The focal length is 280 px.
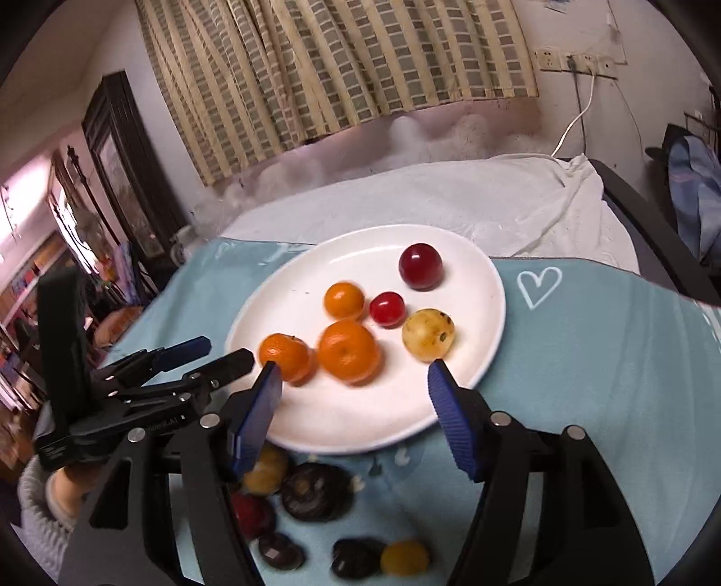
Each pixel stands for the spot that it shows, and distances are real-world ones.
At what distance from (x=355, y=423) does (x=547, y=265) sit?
0.208 m

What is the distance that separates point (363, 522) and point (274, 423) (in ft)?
0.328

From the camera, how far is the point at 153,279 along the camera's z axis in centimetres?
165.2

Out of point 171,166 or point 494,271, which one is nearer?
point 494,271

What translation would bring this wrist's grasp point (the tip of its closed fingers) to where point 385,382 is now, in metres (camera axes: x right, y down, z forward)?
(0.021, 0.030, 0.073)

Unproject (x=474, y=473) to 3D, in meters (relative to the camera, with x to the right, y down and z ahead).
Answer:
(0.033, 0.051, 0.062)

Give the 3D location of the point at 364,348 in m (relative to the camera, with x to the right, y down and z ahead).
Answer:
(0.005, 0.037, 0.188)

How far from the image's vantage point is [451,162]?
0.462 m

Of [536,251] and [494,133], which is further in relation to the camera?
[494,133]

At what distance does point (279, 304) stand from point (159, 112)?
5.069ft

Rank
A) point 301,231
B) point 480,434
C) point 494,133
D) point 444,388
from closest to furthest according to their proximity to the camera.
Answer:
point 480,434
point 444,388
point 301,231
point 494,133

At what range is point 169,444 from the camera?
0.061m

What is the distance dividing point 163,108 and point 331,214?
53.84 inches

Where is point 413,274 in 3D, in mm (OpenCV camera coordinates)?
(52, -18, 249)

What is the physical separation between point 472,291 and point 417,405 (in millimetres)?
110

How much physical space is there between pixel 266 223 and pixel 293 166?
2.065 feet

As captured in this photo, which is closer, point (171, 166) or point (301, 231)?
point (301, 231)

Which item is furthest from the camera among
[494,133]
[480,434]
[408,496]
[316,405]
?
[494,133]

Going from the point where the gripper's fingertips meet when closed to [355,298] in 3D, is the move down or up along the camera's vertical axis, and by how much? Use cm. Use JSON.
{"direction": "up", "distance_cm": 3.3}

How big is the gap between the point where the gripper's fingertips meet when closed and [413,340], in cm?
7.0

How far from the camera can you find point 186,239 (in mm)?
940

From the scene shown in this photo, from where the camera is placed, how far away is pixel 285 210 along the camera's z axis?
609 mm

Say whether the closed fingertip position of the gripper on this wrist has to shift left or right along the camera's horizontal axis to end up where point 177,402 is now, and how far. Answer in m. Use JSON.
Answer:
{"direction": "left", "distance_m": 0.091}

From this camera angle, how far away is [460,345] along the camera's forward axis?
19.8 centimetres

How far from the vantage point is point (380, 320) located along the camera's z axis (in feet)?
0.764

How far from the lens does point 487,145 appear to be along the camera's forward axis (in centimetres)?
80.6

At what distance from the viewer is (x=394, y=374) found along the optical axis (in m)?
0.205
